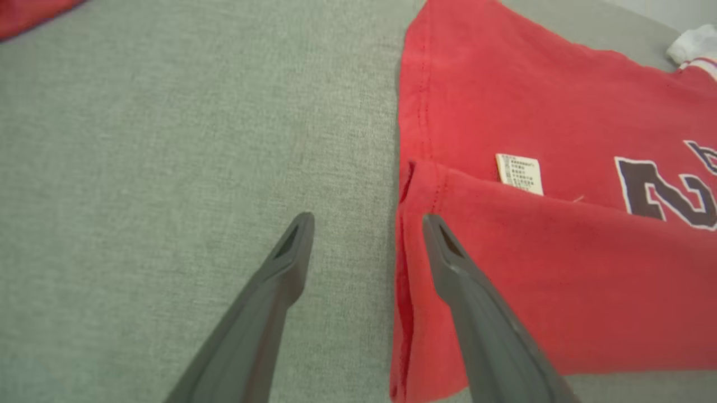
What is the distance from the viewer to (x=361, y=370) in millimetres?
118

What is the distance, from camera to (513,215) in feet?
0.44

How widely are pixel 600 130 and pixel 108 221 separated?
0.946 ft

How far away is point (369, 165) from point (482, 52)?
116 millimetres

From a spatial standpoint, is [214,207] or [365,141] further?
[365,141]

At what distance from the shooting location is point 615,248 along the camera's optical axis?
14.2 centimetres

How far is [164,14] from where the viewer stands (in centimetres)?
16.1

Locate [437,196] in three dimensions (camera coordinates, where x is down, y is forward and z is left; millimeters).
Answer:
(-8, 128, -37)

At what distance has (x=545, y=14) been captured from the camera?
238mm

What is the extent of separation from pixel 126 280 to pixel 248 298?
8.3 cm

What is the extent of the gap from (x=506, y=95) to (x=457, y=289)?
15.2 cm

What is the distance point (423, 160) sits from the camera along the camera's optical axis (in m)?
0.14

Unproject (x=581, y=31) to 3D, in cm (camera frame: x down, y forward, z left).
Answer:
(-16.9, 24.0, -20.7)

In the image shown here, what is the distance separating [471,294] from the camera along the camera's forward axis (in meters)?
0.07

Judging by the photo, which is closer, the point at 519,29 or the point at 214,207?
the point at 214,207

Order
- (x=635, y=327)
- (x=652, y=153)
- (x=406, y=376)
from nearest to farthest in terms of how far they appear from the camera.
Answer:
(x=406, y=376)
(x=635, y=327)
(x=652, y=153)

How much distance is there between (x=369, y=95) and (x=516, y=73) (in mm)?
105

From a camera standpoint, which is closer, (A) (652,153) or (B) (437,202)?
(B) (437,202)

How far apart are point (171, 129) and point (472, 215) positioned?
0.16 metres

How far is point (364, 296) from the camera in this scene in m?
0.12

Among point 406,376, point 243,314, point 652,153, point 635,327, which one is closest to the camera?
point 243,314

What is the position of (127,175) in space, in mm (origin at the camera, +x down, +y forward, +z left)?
(-17, 124, 110)

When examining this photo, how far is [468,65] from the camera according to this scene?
0.563ft
